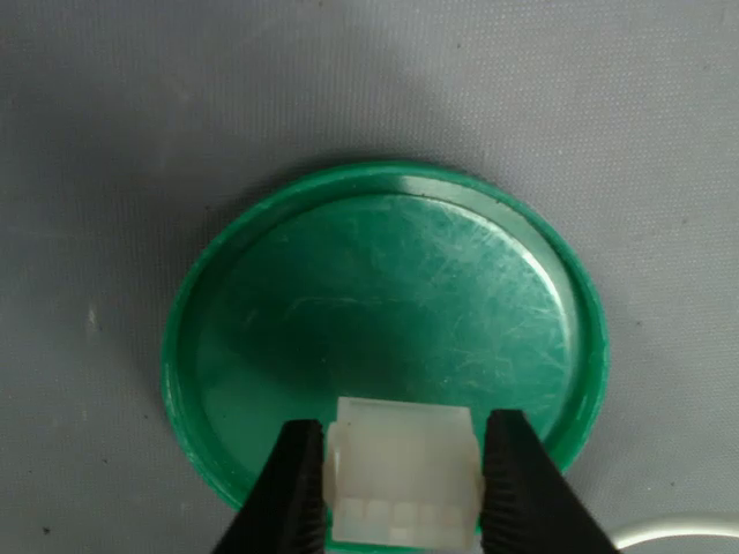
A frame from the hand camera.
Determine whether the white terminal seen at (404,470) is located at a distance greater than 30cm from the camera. nope
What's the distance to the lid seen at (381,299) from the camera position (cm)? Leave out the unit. 13.6
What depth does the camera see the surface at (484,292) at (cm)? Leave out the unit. 13.6
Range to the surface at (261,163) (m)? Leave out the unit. 0.128
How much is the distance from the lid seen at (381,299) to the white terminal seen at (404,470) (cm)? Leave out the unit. 3.4
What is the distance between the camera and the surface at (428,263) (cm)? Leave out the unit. 13.3
